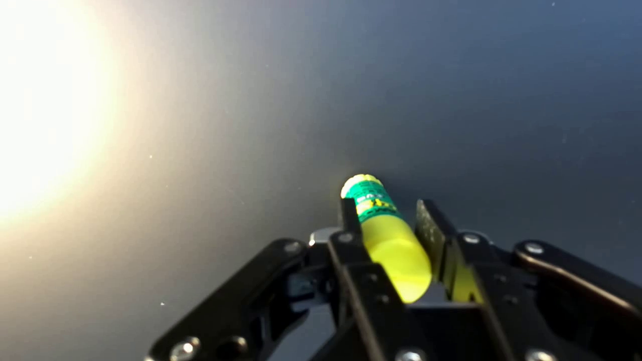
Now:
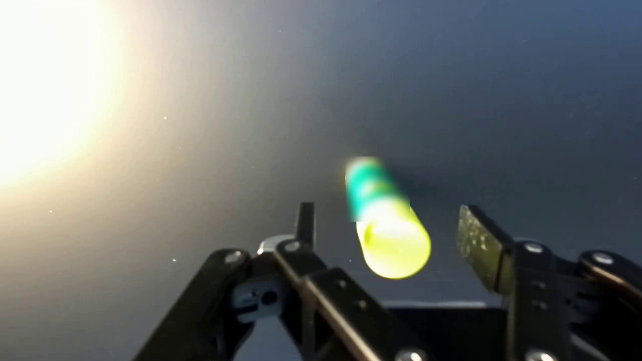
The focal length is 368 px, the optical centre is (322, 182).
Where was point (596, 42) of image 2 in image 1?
[585, 68]
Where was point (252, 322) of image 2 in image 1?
on the gripper
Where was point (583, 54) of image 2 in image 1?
[573, 80]
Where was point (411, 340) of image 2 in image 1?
on the gripper
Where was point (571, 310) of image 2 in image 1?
on the gripper
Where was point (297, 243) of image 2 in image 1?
on the gripper
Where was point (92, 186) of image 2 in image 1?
[74, 229]
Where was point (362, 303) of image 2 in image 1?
on the gripper
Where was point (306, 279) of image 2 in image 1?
on the gripper
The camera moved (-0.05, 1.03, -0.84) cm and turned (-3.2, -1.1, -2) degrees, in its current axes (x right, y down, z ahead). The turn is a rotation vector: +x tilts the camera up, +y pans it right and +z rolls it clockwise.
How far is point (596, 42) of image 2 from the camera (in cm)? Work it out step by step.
In image 1: (585, 68)
Lens distortion: small
With the camera's turn undone = (585, 68) rotated by (3.2, 1.1, 2) degrees = (605, 53)
Parallax in y = 53 − 42 = 11 px
Pixels from centre = 53 − 182 = -129 px
Depth = (focal length × move down − pixels from centre × move ahead) / parallax = (368 × 1.03 − (-129) × (-0.84)) / 11 = (379.04 − 108.36) / 11 = 270.68 / 11 = 24.6 cm
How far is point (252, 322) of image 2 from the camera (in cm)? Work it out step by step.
In image 1: it moves with the camera, so can't triangulate
Depth by eye ≈ 11.7 cm
